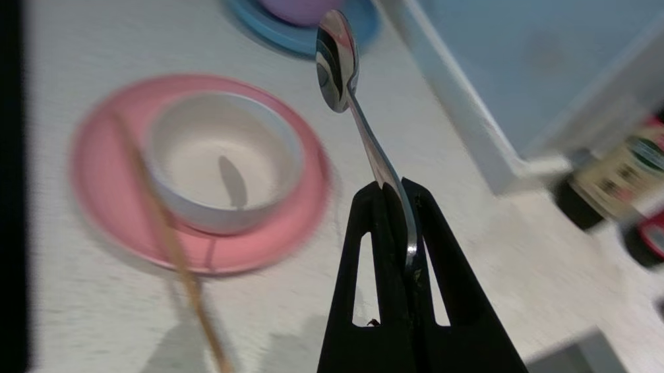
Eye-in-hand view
The nearer to the camera, of the spot at pixel (256, 129) and the spot at pixel (477, 169), is the spot at pixel (256, 129).
Looking through the camera, the spot at pixel (531, 325) is about 0.382 m away.
The spot at pixel (180, 369) appears at a camera distance of 0.281 m.
Comparing the spot at pixel (227, 142) with the spot at pixel (296, 324), the object at greater depth is the spot at pixel (227, 142).
As far as I can tell, the spot at pixel (129, 254) is 0.320 m from the camera.
